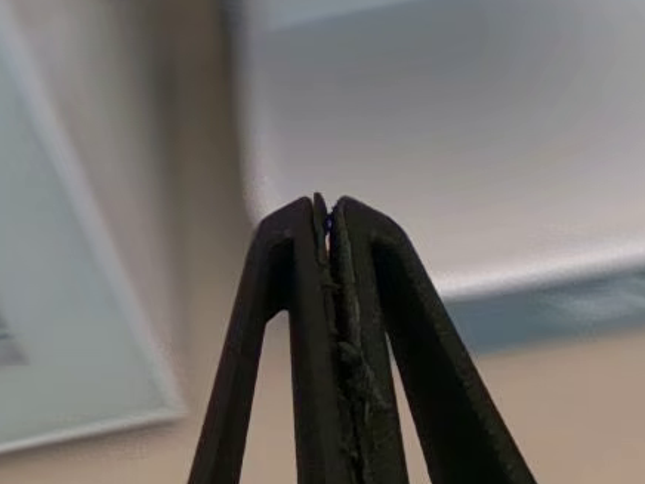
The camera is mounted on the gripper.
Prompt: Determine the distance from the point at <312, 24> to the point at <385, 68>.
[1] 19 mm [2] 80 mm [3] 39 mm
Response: 2

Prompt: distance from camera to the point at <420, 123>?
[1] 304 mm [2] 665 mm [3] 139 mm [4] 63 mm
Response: 2

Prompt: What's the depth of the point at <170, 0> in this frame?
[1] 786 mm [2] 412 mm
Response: 1

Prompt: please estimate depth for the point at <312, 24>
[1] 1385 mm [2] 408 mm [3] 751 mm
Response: 3

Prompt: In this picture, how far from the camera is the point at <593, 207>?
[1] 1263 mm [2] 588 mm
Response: 2

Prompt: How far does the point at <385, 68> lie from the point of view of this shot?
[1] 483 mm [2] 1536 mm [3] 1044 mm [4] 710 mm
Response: 4

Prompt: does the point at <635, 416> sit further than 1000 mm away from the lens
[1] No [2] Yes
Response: 1

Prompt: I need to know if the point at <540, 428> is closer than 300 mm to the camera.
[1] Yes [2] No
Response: 2

